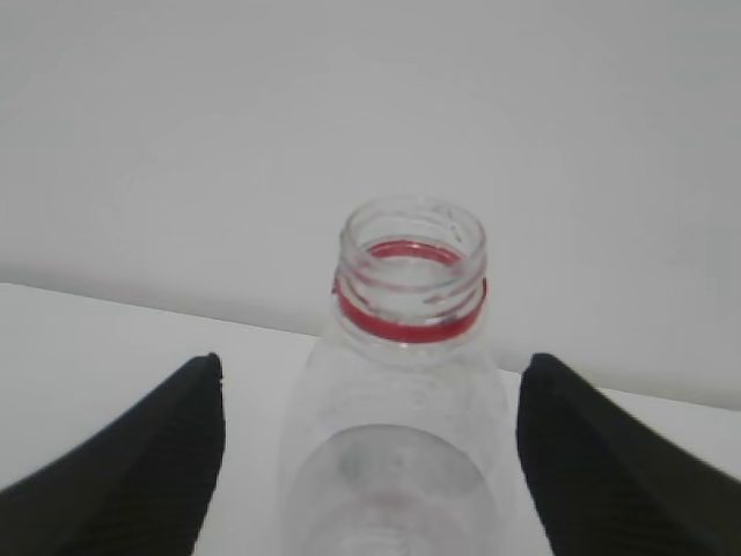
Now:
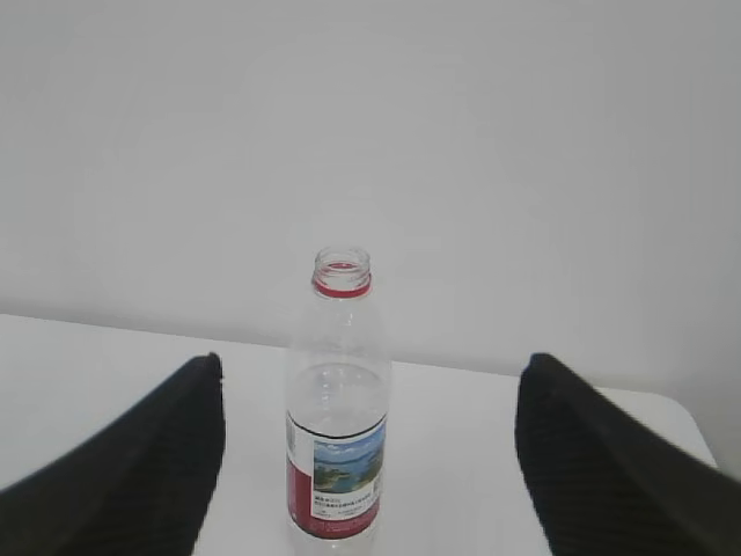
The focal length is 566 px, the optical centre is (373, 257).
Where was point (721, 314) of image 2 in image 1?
out of view
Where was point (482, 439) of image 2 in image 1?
hidden
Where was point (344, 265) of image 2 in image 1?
[416, 248]
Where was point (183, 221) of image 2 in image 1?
[164, 153]
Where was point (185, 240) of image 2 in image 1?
[170, 181]
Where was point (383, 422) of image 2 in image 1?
out of view
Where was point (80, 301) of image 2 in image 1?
[43, 263]
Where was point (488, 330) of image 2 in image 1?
[621, 327]
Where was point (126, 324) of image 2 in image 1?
[104, 295]
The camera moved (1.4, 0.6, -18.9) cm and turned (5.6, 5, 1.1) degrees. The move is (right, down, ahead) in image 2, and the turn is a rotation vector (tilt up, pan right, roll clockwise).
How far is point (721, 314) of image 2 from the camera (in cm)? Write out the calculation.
Same point in image 1: out of view, so can't triangulate
Depth by eye ≈ 51.8 cm
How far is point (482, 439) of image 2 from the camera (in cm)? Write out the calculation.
Same point in image 1: hidden, so can't triangulate
Depth by eye ≈ 48.9 cm
